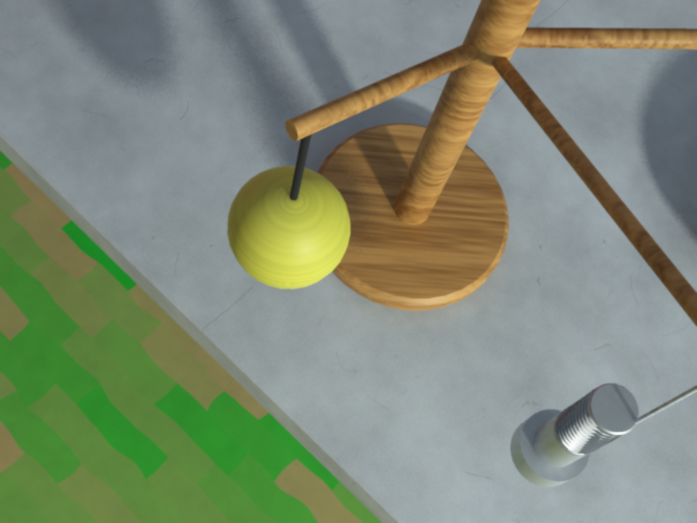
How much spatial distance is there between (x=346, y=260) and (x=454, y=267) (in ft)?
0.200

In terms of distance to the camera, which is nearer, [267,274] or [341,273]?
[267,274]

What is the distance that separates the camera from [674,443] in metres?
0.520

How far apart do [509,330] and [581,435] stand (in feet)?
0.580

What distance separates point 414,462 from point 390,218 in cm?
13.6

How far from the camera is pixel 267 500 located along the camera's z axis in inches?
50.53

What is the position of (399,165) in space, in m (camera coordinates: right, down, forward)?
(0.030, -0.056, 0.548)

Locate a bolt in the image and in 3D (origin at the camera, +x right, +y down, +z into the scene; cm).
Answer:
(571, 434), at (8.6, 6.7, 36.4)

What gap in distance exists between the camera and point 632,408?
34.5 centimetres

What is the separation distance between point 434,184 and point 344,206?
78 millimetres

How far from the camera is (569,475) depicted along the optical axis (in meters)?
0.397

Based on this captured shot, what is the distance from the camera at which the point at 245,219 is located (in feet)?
1.352

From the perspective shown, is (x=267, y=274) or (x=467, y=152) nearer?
(x=267, y=274)

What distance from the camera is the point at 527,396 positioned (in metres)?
0.518

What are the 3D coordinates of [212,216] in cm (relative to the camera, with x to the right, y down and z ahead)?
(-7.7, -2.5, 53.3)

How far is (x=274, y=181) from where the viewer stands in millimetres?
414

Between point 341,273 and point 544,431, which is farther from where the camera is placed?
point 341,273

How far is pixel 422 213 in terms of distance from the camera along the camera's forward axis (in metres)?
0.521
